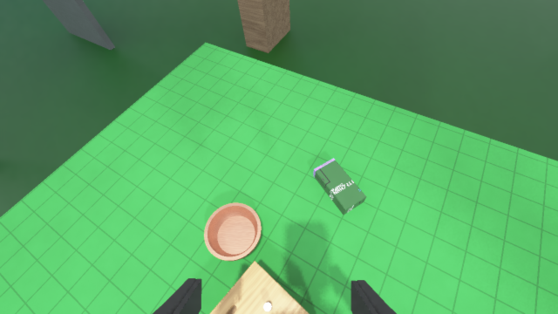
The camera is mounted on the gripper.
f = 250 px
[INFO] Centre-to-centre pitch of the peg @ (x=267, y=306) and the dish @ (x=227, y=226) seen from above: 8cm
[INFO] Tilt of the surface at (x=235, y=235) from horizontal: 0°
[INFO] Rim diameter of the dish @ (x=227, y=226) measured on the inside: 5cm
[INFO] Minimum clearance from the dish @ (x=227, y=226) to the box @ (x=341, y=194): 8cm
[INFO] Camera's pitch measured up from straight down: 32°
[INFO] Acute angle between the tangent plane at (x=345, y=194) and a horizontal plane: 0°
